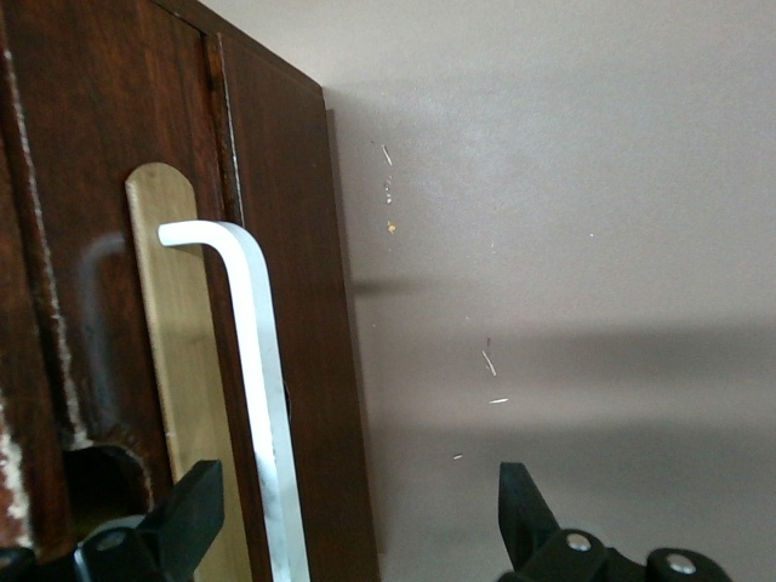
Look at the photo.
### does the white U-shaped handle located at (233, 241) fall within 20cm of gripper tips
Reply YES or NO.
YES.

